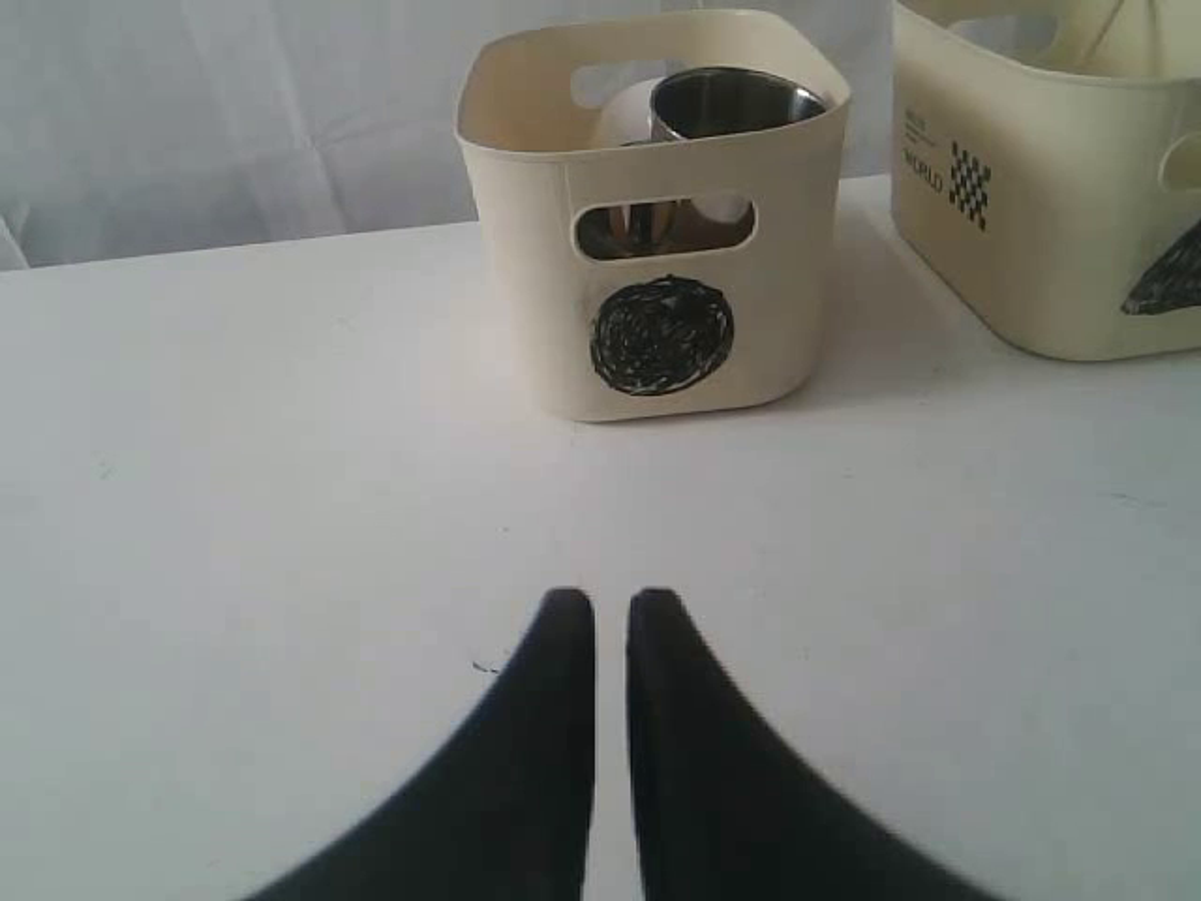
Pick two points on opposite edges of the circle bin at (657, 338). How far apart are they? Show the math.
Real size ≈ 15.1 cm
Opposite edges: (484, 234), (835, 195)
Size in pixels = √((835 - 484)² + (234 - 195)²) = 353 px
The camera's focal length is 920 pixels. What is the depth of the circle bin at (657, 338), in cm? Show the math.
Distance = focal length × real size / size in pixels = 920 × 15.1 / 353 = 39.4 cm
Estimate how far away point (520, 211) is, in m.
0.38
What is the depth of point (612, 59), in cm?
58.7
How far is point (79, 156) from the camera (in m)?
0.74
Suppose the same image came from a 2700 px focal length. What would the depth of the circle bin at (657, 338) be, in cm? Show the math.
Distance = focal length × real size / size in pixels = 2700 × 15.1 / 353 = 115.5 cm
